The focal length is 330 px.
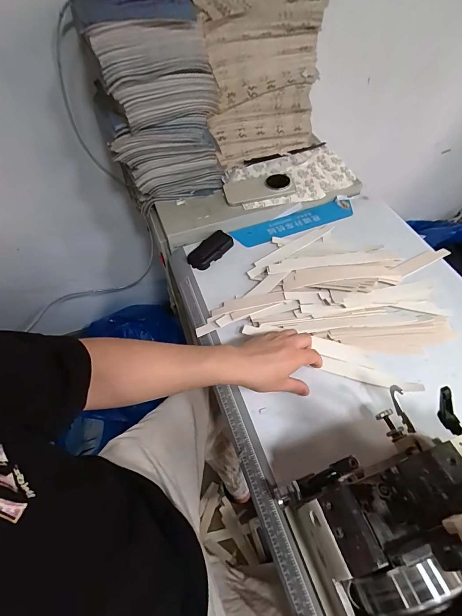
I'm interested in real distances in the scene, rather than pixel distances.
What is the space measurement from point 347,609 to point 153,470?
1.118 feet

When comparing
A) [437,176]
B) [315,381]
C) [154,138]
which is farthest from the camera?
[437,176]

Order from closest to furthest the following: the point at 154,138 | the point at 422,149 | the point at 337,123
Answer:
the point at 154,138 < the point at 337,123 < the point at 422,149

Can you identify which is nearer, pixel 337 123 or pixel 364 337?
pixel 364 337

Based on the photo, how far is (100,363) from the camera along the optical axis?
15.51 inches

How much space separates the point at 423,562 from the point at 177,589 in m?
0.264

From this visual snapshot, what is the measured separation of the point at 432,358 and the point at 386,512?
31.6 centimetres

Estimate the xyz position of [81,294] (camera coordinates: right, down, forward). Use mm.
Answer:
(-533, -46, 1177)

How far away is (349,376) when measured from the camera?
0.544 m

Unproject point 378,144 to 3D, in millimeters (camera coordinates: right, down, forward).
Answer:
(539, -593, 1234)

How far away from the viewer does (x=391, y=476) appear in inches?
13.03

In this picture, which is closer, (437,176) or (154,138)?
(154,138)

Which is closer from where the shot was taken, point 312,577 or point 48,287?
point 312,577

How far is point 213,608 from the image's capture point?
0.426 meters

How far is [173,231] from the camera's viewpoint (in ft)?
2.337

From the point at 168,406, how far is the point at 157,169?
0.495 m

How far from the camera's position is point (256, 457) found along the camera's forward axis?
482 mm

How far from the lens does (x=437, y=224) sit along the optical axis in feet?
5.085

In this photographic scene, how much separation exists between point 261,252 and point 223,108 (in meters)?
0.319

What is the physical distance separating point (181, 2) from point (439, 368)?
2.547 ft

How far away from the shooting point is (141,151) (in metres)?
0.676

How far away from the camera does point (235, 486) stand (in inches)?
35.78

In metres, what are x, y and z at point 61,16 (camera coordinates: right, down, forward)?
(-0.297, -0.509, 0.596)
